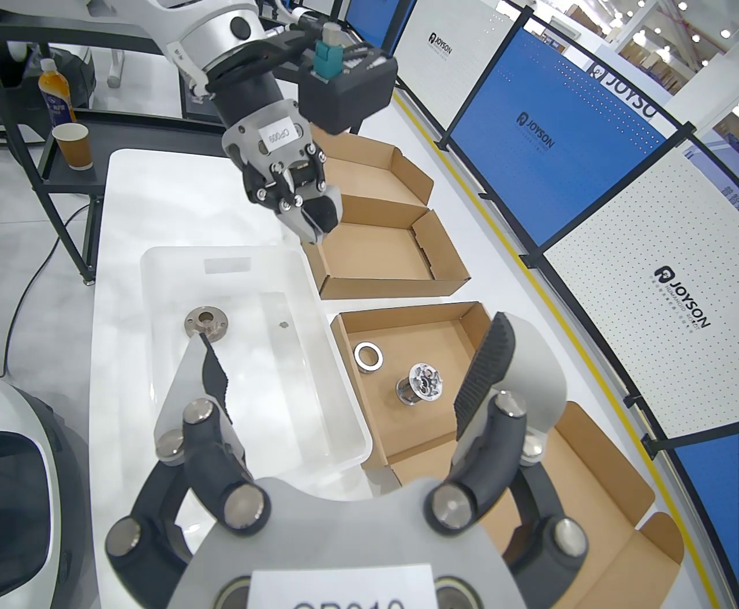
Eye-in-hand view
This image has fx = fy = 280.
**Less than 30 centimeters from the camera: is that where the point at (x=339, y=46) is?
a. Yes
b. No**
a

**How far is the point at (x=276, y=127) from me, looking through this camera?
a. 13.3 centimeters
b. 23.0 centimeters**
b

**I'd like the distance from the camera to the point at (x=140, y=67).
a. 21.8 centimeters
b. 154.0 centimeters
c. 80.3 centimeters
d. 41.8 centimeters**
b

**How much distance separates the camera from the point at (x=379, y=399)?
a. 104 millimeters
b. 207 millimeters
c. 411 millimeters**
c

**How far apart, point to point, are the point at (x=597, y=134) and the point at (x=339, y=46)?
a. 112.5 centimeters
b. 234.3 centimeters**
a

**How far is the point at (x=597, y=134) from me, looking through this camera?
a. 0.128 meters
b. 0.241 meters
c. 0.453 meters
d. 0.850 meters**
d

